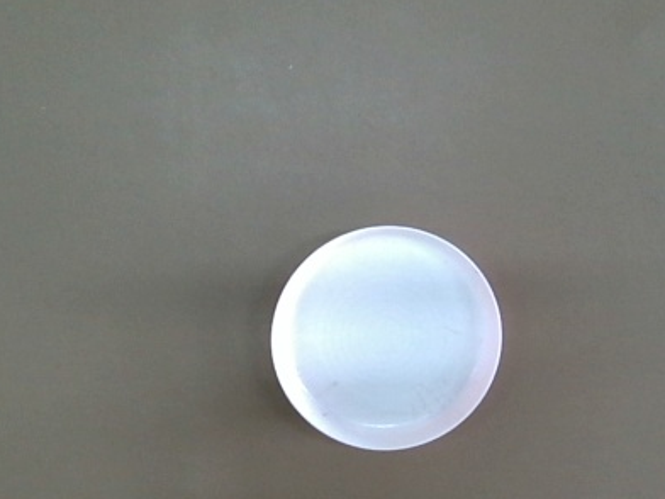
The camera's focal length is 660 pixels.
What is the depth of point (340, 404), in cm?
55.3
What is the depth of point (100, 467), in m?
0.559
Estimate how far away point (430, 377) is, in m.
0.551
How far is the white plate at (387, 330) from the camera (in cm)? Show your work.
True span ~ 18.4 cm
Edges: (272, 337), (501, 337)
Span in pixels = 501 - 272 = 229 px
Distance = focal length * true span / span in pixels = 660 * 18.4 / 229 = 53.0 cm
